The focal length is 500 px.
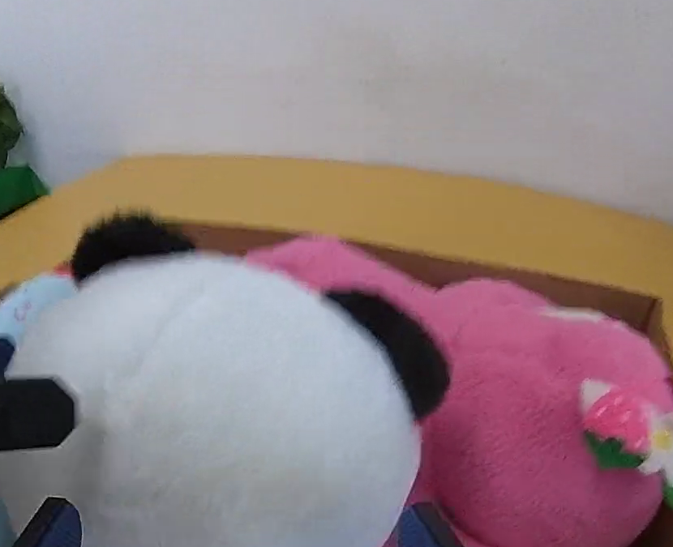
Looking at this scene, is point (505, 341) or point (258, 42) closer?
point (505, 341)

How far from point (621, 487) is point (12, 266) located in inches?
27.14

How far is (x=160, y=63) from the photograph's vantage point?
86.1cm

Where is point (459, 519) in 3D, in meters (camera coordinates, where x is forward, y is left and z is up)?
(0.203, -0.060, -0.107)

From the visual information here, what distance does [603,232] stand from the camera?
0.614 metres

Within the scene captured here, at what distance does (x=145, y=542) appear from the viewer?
12.5cm

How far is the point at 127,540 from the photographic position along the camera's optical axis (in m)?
0.124

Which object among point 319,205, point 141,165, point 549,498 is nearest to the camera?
point 549,498

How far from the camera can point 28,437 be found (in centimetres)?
10.1

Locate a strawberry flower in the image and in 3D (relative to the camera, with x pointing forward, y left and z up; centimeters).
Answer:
(619, 420), at (15.7, -10.6, -4.7)

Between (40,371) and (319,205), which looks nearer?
(40,371)

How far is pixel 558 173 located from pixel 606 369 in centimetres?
61.0

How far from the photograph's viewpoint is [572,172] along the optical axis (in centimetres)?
70.6

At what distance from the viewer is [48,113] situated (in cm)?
100.7

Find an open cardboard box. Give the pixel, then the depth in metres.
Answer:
(619,301), 0.310 metres

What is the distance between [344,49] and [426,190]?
26.1cm

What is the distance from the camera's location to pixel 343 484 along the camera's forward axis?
139 mm

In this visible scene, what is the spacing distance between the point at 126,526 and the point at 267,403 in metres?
0.058

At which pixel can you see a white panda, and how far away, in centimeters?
(235, 478), 13.0 centimeters

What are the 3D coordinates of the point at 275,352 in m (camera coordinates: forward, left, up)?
(0.145, 0.018, -0.023)
